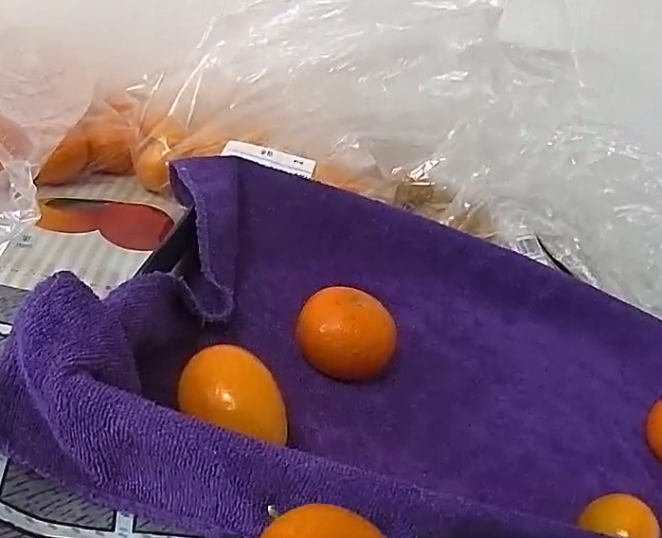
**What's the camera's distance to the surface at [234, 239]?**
27.0 cm.

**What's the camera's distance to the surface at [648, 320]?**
33.2 cm.

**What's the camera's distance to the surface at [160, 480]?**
14.5 cm.

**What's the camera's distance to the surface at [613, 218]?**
41.1 cm.

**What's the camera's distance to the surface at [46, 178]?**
31.7 cm.

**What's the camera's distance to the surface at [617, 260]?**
42.5 cm.

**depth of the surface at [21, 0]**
36.3 cm.

